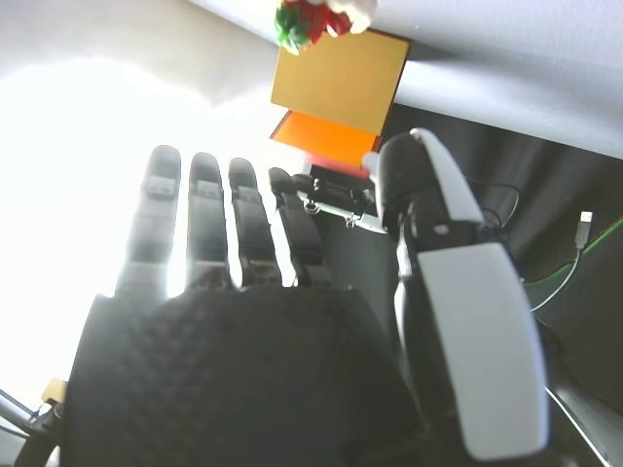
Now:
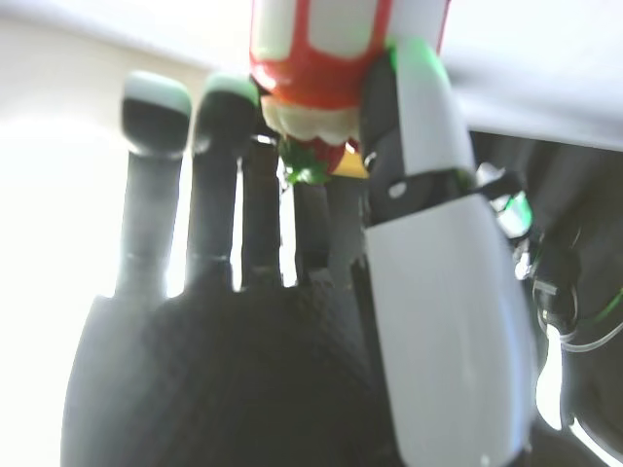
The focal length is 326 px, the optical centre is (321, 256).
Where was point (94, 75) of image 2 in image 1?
[153, 26]
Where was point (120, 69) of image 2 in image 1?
[174, 25]
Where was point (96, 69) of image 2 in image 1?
[155, 22]
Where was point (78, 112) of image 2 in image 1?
[135, 55]
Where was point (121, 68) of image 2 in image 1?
[175, 24]
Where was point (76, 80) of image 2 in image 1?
[138, 28]
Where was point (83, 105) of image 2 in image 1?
[140, 50]
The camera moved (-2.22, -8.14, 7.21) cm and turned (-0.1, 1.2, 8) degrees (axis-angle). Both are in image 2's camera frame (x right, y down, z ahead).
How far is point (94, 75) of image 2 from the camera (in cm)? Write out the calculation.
Match in image 1: (153, 26)
Lens distortion: too large to triangulate
Depth by eye ≈ 41.8 cm
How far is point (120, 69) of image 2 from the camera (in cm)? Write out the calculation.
Match in image 1: (174, 25)
Lens distortion: too large to triangulate
Depth by eye ≈ 43.4 cm
